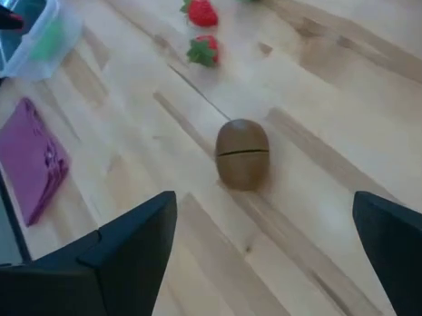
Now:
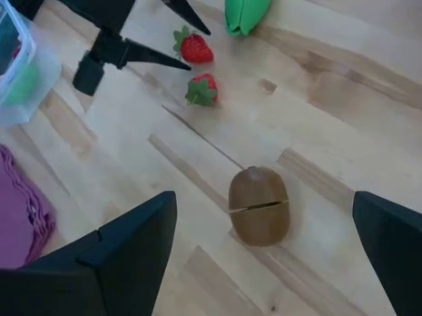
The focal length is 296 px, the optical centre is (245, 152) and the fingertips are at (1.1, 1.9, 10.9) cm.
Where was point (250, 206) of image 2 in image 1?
[233, 151]
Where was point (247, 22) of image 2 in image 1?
out of view
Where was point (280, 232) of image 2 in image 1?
[259, 179]
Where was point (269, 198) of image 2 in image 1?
[250, 146]
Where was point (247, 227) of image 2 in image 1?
[229, 170]
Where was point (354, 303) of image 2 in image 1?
[319, 248]
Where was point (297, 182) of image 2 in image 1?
[281, 137]
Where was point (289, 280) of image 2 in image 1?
[265, 225]
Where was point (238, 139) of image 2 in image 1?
[232, 96]
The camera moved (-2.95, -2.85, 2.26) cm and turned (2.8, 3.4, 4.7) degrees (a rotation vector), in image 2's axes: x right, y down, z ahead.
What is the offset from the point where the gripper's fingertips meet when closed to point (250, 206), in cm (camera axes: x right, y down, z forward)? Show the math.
Match in image 1: (233, 151)
Lens distortion: small
With the camera's turn undone = (233, 151) rotated by (-2.8, -3.4, -4.7) degrees = (216, 167)
Parallax in y = 167 - 206 = -39 px
Pixels from centre = 167 - 152 = 15 px
Depth = (focal length * move down - pixels from centre * move ahead) / parallax = (296 * (-2.85) - 15 * 2.26) / (-39) = (-843.6 - 33.9) / (-39) = -877.5 / (-39) = 22.5 cm
Right of the camera = (x - centre x) * depth / focal length = (250 - 245) * 22.5 / 296 = 0.4 cm
Down from the camera = (y - centre y) * depth / focal length = (206 - 152) * 22.5 / 296 = 4.1 cm
From the fingertips = (right, down, depth) - fingertips = (0.4, 4.1, 22.5) - (1.1, 1.9, 10.9) = (-0.7, 2.2, 11.6) cm
Between the fingers? no
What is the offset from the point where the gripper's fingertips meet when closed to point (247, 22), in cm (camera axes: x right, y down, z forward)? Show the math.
Match in image 1: out of view, so can't triangulate
Depth by eye: about 29.7 cm
Right of the camera: about 0.2 cm
Down from the camera: about -13.2 cm
From the fingertips = (right, down, depth) - fingertips = (0.2, -13.2, 29.7) - (1.1, 1.9, 10.9) = (-0.9, -15.1, 18.8) cm
Between the fingers? no
